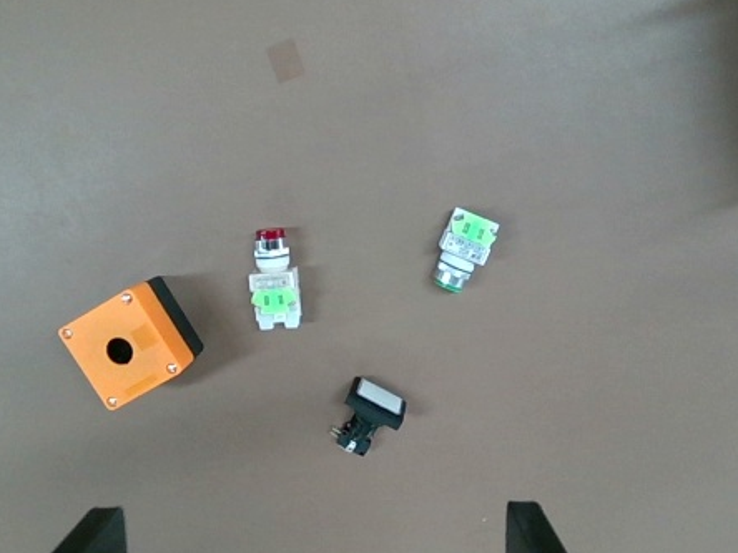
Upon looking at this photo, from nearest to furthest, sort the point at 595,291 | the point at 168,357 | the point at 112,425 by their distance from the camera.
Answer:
the point at 168,357, the point at 595,291, the point at 112,425

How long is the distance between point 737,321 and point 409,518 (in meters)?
0.331

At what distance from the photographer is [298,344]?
1.836 feet

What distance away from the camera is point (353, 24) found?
51.1 centimetres

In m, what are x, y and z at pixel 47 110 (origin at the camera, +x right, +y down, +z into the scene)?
(-0.269, -0.139, 0.531)

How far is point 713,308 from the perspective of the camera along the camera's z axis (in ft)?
1.775

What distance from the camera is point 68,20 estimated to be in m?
0.517

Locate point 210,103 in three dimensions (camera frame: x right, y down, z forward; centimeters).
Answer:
(-13.0, -14.2, 52.6)

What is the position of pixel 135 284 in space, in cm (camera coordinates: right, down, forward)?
(-18.6, 0.7, 50.8)

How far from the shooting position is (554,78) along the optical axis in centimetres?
51.3

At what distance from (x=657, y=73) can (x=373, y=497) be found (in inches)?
16.97

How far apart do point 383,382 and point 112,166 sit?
29.5 cm

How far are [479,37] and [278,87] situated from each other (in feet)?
0.542

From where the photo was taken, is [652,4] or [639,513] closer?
[652,4]

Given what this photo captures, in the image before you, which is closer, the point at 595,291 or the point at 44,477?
the point at 595,291

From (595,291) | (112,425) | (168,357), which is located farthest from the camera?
(112,425)

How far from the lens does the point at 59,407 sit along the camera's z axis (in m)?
0.578

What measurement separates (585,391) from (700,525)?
6.57 inches

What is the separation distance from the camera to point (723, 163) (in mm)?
520

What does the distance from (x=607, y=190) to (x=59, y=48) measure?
46.4 centimetres

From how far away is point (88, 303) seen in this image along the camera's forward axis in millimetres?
559

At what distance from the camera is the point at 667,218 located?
1.736 feet
